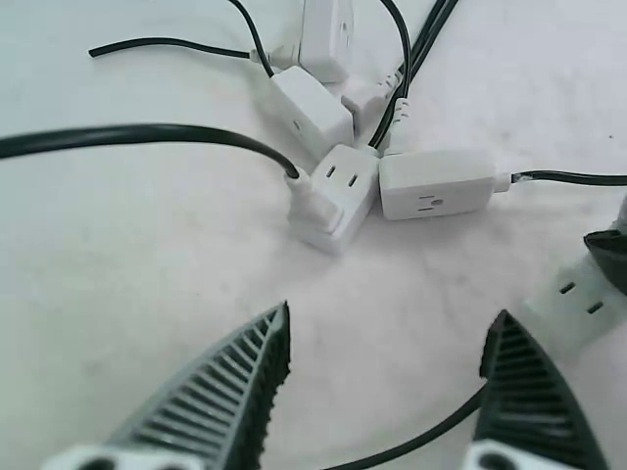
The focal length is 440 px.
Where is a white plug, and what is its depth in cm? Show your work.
Pixel: (345, 178)
Opposite edges: (307, 242), (365, 151)
Apparent size = √((365 − 307)² + (242 − 151)²) = 108 px
Physical size ≈ 5.2 cm
Distance from the camera = focal length × physical size ÷ apparent size = 440 × 5.2 ÷ 108 = 21.2 cm
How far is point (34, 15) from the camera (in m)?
0.351
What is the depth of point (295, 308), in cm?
20.5
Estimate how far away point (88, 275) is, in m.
0.235
